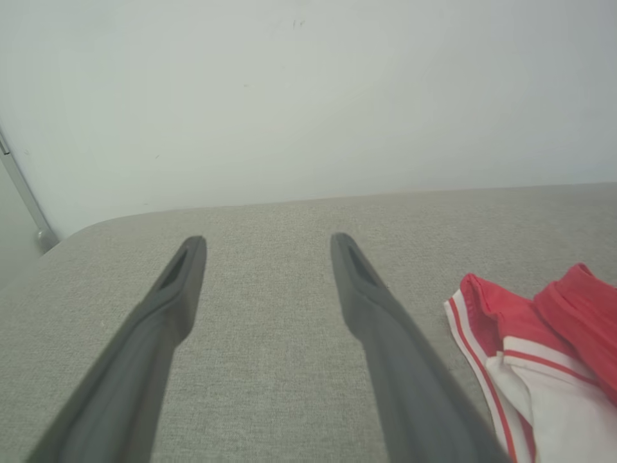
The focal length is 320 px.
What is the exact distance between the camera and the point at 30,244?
0.70m

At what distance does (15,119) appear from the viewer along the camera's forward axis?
0.60 meters

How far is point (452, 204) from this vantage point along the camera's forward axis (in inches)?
17.12

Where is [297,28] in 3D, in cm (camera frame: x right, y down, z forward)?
(-1.8, -35.1, 52.7)

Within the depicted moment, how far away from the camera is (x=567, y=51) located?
547 millimetres

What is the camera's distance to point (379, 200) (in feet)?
1.52

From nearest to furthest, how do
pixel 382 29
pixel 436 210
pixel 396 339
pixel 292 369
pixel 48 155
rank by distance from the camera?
pixel 396 339 < pixel 292 369 < pixel 436 210 < pixel 382 29 < pixel 48 155

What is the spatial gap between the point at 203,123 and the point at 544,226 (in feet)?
1.89

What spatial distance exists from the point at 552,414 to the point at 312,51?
0.57 metres

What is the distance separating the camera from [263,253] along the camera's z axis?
14.04 inches

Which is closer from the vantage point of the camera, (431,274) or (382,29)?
(431,274)

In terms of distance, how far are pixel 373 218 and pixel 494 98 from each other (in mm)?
383

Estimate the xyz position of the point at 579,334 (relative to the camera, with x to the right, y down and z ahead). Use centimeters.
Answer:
(15.7, 6.0, 18.9)

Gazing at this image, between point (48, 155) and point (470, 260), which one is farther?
point (48, 155)

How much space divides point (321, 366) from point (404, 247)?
0.557 ft

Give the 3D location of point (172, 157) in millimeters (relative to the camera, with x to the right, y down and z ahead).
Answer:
(-292, -159, 650)

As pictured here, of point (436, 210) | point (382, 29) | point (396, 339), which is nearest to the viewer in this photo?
point (396, 339)

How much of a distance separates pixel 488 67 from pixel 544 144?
7.82 inches

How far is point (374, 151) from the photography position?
63.5 centimetres

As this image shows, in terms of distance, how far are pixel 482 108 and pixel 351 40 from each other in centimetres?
27.6

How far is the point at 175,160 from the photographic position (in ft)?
2.14

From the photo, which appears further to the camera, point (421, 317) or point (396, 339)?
point (421, 317)

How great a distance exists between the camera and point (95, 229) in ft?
1.57
